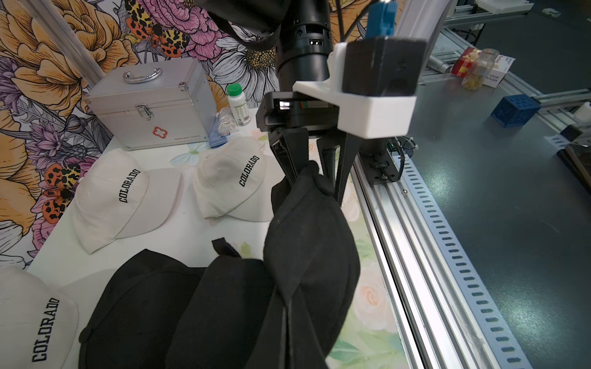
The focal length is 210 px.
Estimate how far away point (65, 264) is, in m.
0.43
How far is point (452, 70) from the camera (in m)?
0.69
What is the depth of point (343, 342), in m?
0.31
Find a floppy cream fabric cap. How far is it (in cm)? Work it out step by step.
Location: (235, 181)
Opposite edges: (235, 217), (241, 138)
Apparent size = √((241 - 235)² + (217 - 138)²) = 79 px
Actual size ≈ 17.2 cm
Depth = focal length × actual size / apparent size = 210 × 17.2 / 79 = 45.7 cm
